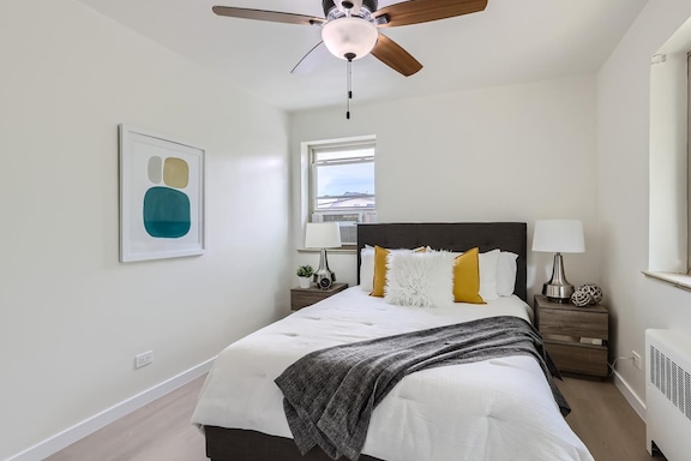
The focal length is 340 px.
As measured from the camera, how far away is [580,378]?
8.89 ft

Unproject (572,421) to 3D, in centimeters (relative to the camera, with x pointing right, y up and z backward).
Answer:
(142, -120, -213)

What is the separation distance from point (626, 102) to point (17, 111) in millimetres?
3792

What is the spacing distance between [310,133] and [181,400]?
10.0 feet

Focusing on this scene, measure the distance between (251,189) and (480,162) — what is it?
2366 millimetres

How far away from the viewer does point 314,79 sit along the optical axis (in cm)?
321

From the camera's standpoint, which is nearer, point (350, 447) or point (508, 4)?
point (350, 447)

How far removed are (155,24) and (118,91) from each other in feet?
1.70

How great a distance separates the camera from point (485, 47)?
2611mm

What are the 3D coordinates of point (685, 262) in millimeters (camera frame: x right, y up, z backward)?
(2027, -189, -2023)

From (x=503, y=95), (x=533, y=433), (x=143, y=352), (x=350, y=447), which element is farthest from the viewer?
(x=503, y=95)

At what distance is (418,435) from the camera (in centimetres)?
134

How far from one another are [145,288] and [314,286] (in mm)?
1726

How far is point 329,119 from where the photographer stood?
4.10m

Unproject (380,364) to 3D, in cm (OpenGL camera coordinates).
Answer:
(16, -59, -151)

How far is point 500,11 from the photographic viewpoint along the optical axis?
2.16 m

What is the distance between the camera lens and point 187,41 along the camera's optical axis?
2.54m

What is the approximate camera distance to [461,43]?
2558 mm

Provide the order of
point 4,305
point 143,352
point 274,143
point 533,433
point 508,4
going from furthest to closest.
point 274,143, point 143,352, point 508,4, point 4,305, point 533,433

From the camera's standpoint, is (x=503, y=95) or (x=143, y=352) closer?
(x=143, y=352)

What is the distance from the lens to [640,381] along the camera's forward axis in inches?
87.0

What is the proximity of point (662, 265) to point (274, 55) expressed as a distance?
3.05m

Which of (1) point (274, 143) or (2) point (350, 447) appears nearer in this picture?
(2) point (350, 447)
